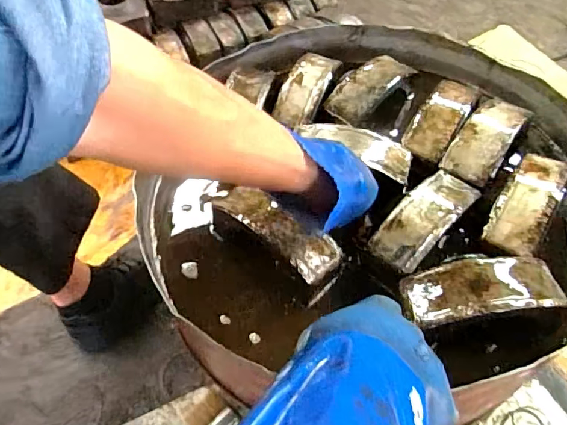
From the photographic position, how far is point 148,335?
2.780 ft

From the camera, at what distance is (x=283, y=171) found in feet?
1.337

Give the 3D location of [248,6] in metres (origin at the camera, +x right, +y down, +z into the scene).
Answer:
(-0.095, -0.556, 1.236)

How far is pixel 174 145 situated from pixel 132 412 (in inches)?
23.63

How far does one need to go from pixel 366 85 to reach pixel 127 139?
430 millimetres

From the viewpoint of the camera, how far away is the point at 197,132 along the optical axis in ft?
1.093

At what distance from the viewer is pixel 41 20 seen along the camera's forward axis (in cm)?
23.1

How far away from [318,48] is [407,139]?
0.828ft

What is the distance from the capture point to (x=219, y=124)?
341 mm

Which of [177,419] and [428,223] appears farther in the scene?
[177,419]

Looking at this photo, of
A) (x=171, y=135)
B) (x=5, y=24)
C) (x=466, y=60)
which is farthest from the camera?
(x=466, y=60)

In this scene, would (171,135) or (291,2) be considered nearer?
(171,135)

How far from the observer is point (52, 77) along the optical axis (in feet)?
0.764

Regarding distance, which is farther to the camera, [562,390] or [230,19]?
[230,19]

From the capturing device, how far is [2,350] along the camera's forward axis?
847 millimetres

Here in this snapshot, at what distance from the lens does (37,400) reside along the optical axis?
788 mm

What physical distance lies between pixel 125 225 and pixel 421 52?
712 mm

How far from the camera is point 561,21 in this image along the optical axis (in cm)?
152.9

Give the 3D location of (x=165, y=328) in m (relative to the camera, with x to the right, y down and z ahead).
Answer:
(-0.222, 0.217, 0.851)

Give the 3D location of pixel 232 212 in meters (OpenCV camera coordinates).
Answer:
(-0.058, 0.000, 0.523)

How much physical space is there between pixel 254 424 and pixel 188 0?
1212 mm

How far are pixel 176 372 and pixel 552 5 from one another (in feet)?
5.508

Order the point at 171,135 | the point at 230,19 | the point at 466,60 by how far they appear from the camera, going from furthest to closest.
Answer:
the point at 230,19 → the point at 466,60 → the point at 171,135
